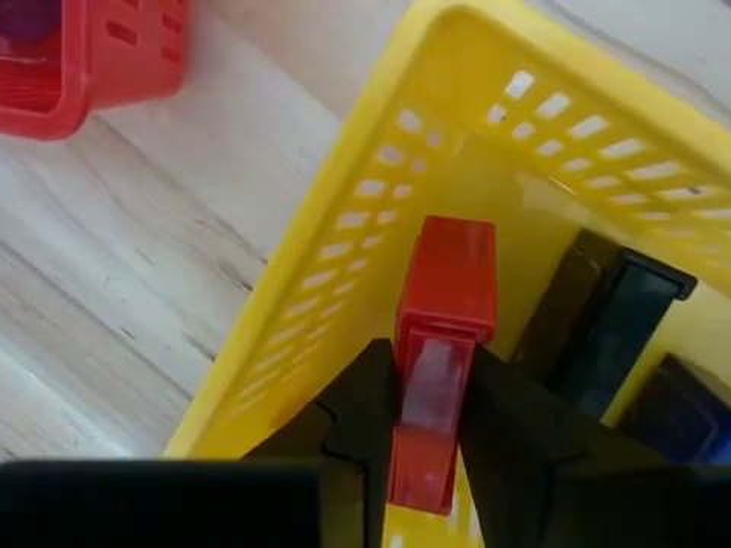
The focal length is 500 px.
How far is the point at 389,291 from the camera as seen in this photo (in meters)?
0.14

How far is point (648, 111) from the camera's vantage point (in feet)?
0.23

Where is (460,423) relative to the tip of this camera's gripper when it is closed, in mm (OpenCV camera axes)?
(5, 10, -15)

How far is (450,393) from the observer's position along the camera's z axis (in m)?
0.09

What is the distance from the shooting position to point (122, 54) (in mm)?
98

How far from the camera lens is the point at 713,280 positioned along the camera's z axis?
12.2 centimetres

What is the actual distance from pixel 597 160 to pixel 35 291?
0.556 feet

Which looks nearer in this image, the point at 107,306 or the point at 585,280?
the point at 585,280

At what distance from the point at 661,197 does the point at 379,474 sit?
7.6 centimetres

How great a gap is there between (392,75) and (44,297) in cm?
14.5

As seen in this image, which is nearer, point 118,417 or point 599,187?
point 599,187

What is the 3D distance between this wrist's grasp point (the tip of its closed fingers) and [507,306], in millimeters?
38

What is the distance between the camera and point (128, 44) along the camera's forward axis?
0.329 feet

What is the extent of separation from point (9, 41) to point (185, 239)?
67 mm

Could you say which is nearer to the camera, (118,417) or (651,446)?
(651,446)

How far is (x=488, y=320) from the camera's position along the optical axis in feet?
0.27

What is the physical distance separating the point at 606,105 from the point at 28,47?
15.0 centimetres

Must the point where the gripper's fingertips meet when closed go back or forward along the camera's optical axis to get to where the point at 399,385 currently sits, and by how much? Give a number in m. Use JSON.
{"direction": "back", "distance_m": 0.020}

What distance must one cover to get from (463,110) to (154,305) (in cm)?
11.0

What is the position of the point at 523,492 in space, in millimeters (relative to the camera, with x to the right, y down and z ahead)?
(22, 30, 66)

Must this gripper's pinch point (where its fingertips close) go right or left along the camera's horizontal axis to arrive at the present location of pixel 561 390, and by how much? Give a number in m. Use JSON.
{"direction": "right", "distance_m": 0.028}

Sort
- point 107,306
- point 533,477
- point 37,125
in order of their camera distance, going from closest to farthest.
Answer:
point 533,477 → point 37,125 → point 107,306

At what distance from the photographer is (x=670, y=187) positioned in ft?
0.29

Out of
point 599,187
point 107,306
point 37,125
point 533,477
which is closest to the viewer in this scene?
point 533,477

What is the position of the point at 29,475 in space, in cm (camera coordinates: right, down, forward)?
(-2.4, 1.4, 3.6)

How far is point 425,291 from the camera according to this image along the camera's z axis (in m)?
0.09

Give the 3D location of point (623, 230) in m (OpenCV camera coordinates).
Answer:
(0.066, -0.011, 0.125)
